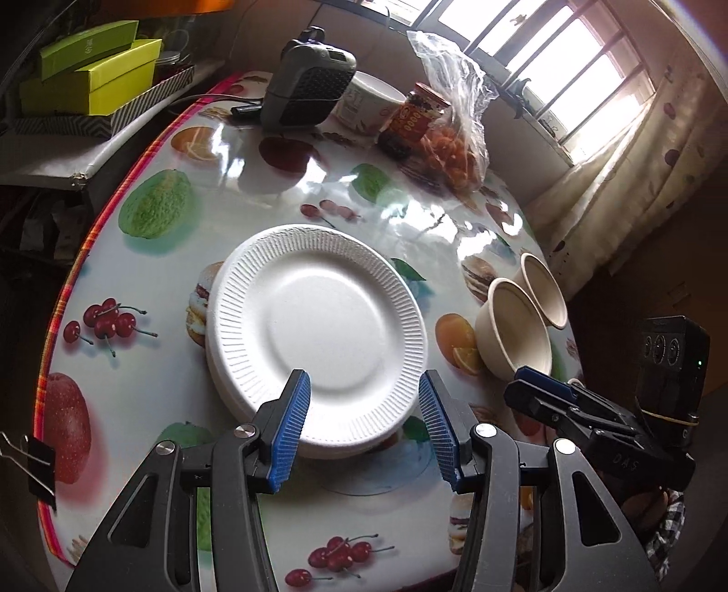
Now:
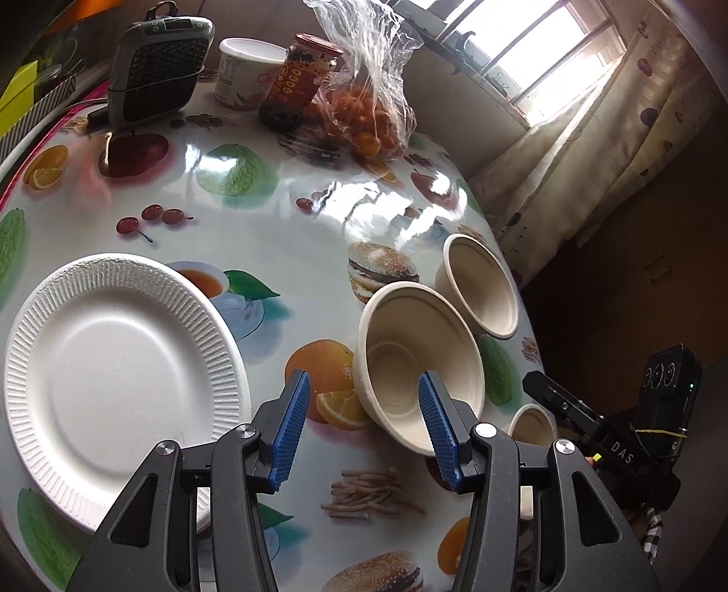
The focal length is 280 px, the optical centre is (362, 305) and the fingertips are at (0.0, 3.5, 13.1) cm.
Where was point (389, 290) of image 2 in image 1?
[498, 282]
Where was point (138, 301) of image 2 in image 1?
[346, 265]
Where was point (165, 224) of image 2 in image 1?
[341, 216]
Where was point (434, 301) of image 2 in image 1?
[521, 295]
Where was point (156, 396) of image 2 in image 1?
[362, 334]
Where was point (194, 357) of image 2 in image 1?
[389, 309]
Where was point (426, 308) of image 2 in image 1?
[516, 299]
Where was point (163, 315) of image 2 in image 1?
[364, 278]
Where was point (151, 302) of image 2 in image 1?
[355, 267]
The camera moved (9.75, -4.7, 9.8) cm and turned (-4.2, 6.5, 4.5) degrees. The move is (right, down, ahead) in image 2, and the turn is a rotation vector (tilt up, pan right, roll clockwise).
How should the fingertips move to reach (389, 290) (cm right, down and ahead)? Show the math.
In image 1: (498, 282)
Lens distortion: too large to triangulate
Depth by eye ~ 19.5 cm
Right of the camera = (x - centre x) * depth / focal length = (389 - 362) * 19.5 / 280 = 1.9 cm
Down from the camera = (y - centre y) * depth / focal length = (290 - 305) * 19.5 / 280 = -1.0 cm
From the fingertips = (right, down, depth) - fingertips = (1.9, -1.0, 19.5) - (0.0, 3.5, 13.1) = (1.9, -4.5, 6.4) cm
If I closed now, would that point be between the fingertips? no
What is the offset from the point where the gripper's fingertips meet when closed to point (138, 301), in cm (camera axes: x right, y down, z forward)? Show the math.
In image 1: (346, 265)
Lens distortion: too large to triangulate
Depth by eye ~ 13.5 cm
Right of the camera ~ -14.1 cm
Down from the camera ~ -0.3 cm
From the fingertips = (right, down, depth) - fingertips = (-14.1, -0.3, 13.5) - (0.0, 3.5, 13.1) = (-14.1, -3.8, 0.4) cm
If I closed now, would that point be between the fingertips? no
